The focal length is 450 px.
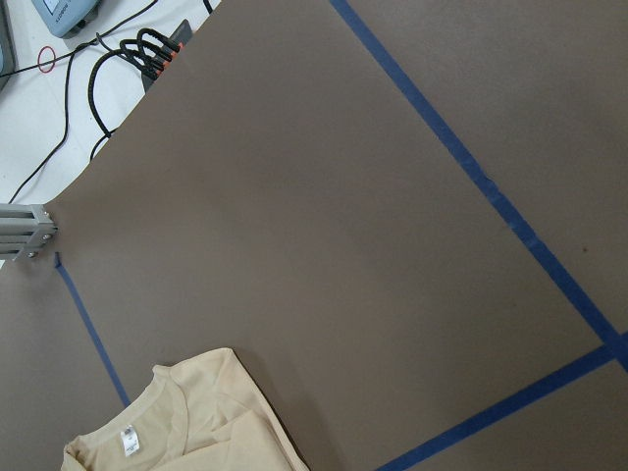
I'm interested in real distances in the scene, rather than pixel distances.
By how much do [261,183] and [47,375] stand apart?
0.36 meters

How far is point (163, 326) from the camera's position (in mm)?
441

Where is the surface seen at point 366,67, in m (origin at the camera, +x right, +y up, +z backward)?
(0.039, 0.127, -0.347)

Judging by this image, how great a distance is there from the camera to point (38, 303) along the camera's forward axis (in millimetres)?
529

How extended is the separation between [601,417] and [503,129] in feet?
0.63

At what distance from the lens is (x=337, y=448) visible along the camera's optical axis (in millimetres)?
357

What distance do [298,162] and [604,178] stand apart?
8.47 inches

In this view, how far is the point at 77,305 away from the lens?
0.50 metres

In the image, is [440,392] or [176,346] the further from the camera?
[176,346]

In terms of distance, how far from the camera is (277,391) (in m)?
0.38

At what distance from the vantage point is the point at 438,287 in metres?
0.32

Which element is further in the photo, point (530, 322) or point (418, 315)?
point (418, 315)

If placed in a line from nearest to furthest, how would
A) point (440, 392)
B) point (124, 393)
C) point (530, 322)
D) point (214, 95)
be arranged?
1. point (530, 322)
2. point (440, 392)
3. point (214, 95)
4. point (124, 393)

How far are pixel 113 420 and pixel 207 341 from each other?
0.15 metres

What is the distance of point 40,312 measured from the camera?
527 millimetres

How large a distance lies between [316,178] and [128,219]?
8.53 inches

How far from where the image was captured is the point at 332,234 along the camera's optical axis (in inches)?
14.19

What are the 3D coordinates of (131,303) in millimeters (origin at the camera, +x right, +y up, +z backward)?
(-186, -71, -461)

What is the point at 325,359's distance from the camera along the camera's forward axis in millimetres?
363

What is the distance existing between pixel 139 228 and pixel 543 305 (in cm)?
36.5

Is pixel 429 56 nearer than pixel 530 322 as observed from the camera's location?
No

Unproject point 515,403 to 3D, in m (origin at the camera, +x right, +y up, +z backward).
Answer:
(0.132, -0.112, -0.299)

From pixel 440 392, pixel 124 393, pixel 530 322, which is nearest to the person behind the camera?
pixel 530 322
